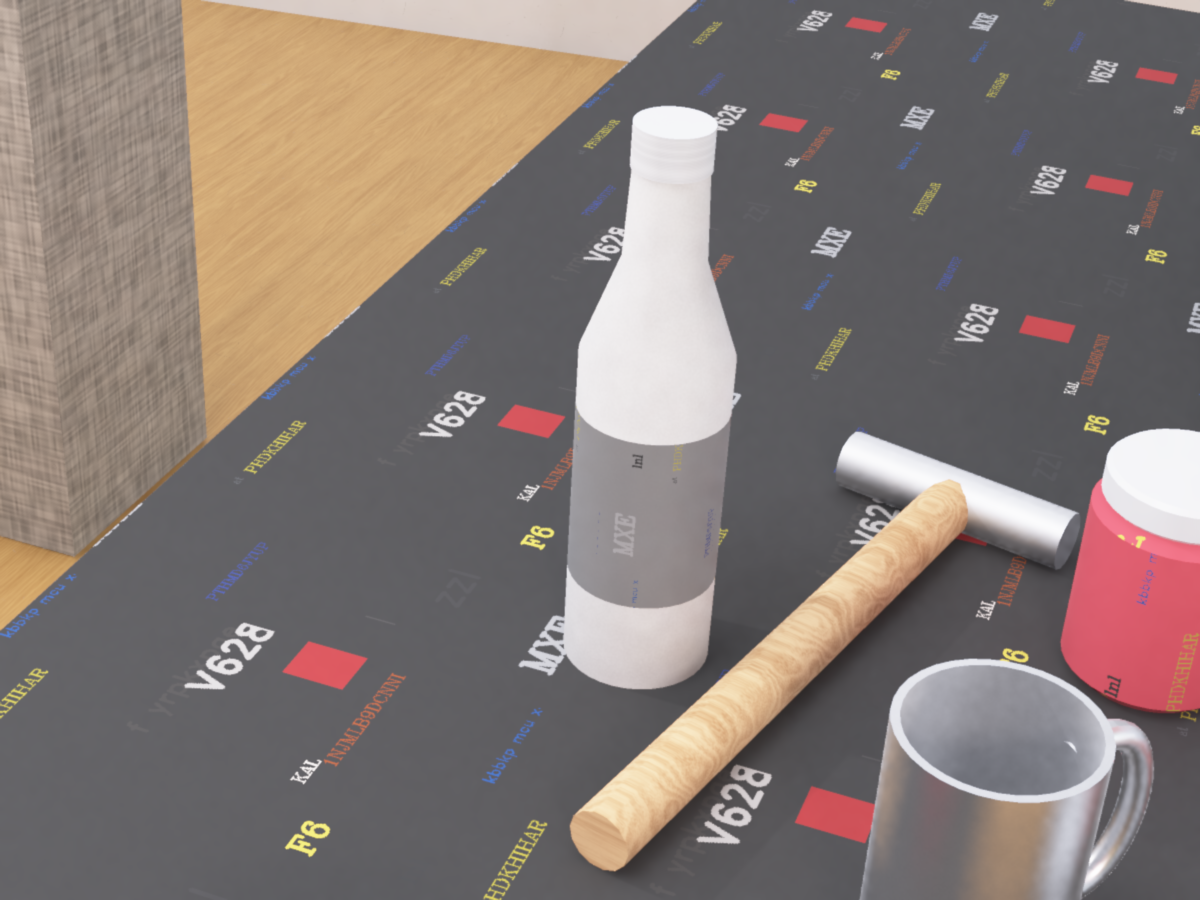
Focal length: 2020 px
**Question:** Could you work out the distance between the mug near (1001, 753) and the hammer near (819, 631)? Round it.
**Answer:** 15 cm

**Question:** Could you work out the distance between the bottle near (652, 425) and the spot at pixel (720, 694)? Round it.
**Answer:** 11 cm

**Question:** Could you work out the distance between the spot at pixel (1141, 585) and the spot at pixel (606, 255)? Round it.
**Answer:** 45 cm

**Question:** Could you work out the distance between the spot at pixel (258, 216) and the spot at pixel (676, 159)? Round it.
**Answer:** 198 cm

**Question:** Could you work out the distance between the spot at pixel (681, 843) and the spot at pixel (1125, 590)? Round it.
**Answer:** 20 cm

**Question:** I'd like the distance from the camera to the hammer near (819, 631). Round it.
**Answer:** 81 cm

